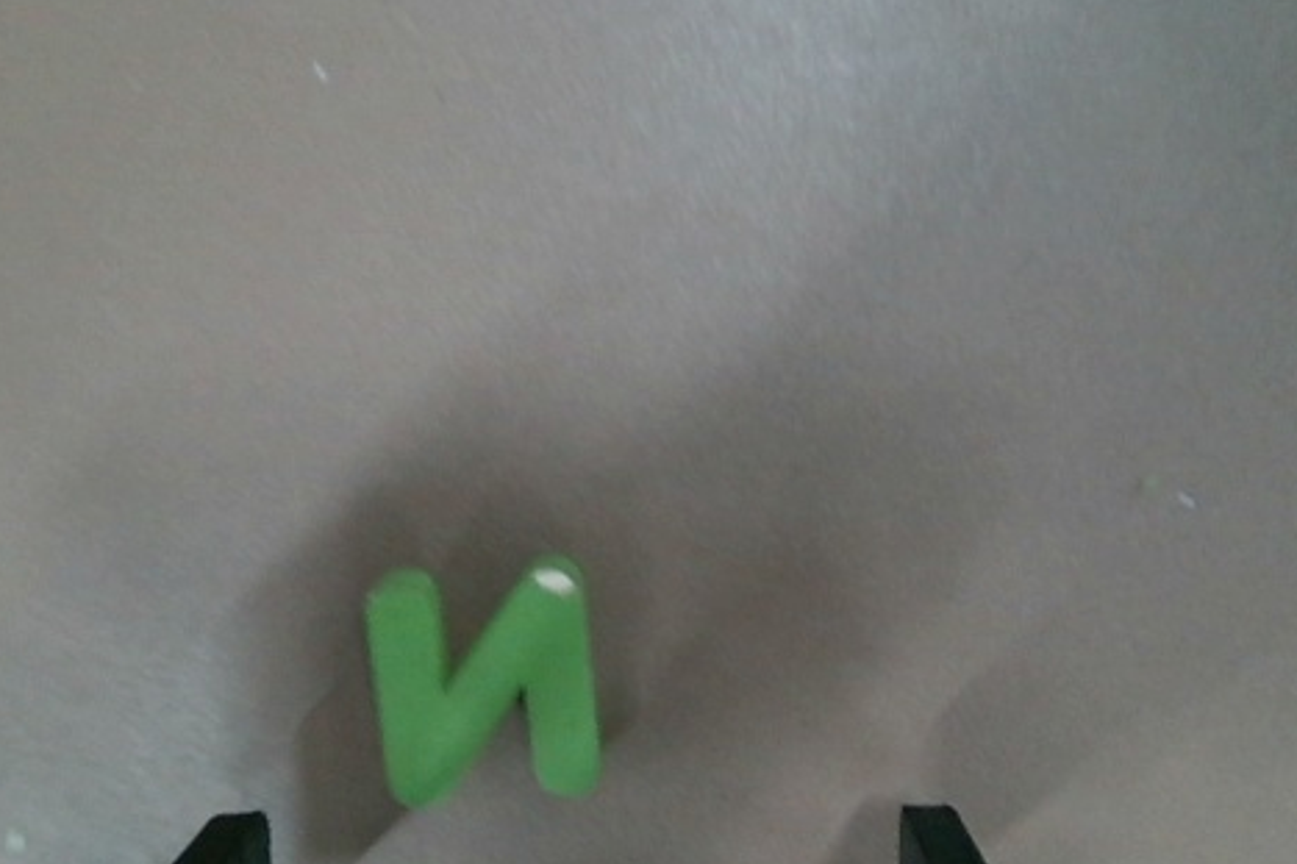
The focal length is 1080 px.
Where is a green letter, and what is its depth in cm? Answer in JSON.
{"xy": [437, 712], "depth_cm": 14.8}
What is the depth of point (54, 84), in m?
0.144
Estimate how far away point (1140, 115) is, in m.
0.145
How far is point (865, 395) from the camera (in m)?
0.149
